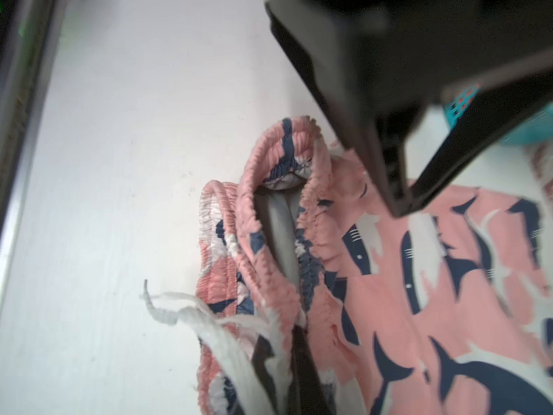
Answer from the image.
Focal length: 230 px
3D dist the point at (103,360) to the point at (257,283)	5.0 in
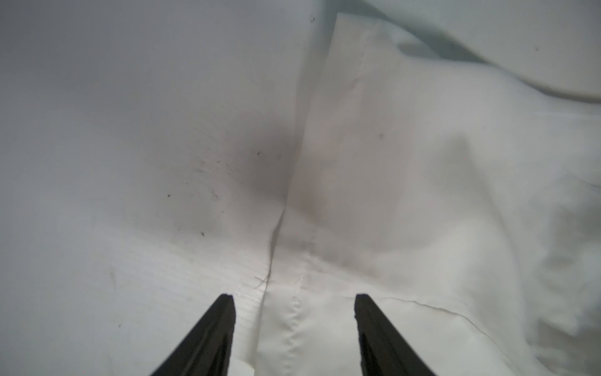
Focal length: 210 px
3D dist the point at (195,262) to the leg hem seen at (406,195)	5.3 in
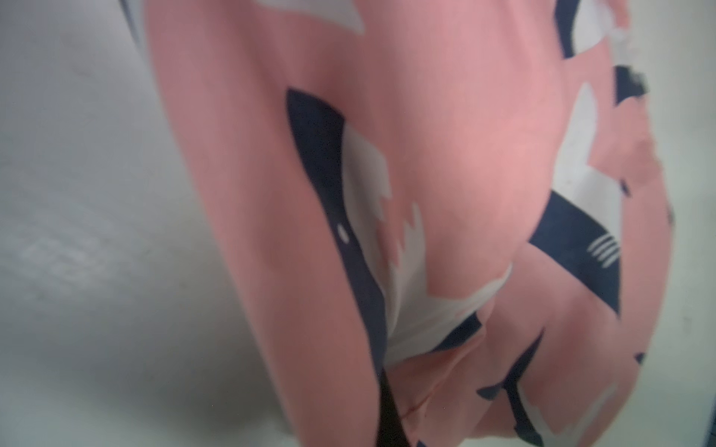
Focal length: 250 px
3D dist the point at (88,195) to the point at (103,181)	0.2 in
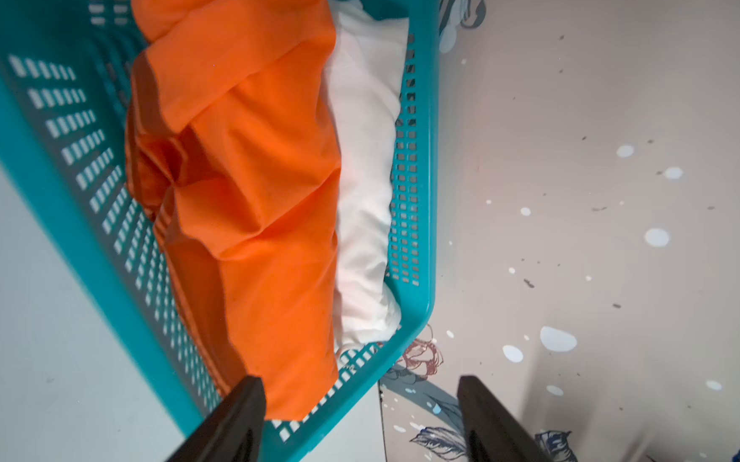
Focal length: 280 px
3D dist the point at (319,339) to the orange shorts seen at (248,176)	5.4 in
